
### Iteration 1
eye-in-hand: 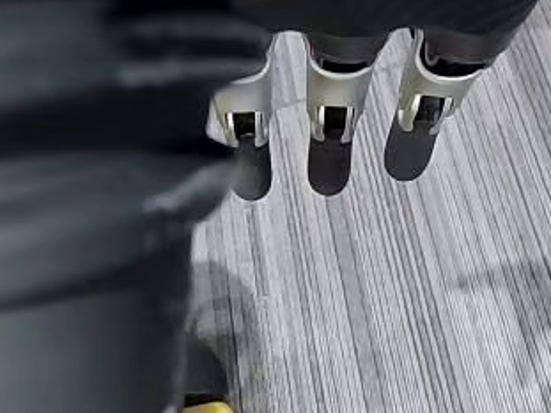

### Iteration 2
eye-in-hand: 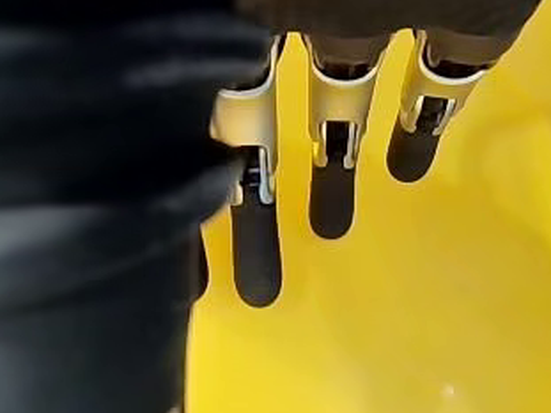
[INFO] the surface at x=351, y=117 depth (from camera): 14.1 cm
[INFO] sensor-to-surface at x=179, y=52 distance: 5.1 cm
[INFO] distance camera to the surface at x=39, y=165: 4.8 cm
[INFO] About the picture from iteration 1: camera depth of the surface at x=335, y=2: 6.9 cm
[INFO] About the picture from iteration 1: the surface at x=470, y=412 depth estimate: 50.6 cm
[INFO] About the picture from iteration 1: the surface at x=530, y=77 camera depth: 58.8 cm
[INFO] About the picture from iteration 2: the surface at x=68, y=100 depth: 4.6 cm
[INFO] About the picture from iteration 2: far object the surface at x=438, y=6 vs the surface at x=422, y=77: the surface at x=422, y=77
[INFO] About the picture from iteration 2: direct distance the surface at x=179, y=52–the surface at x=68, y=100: 1.1 cm
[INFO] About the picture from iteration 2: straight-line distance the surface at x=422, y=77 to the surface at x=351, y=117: 2.3 cm
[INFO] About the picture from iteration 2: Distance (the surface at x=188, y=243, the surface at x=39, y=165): 1.8 cm
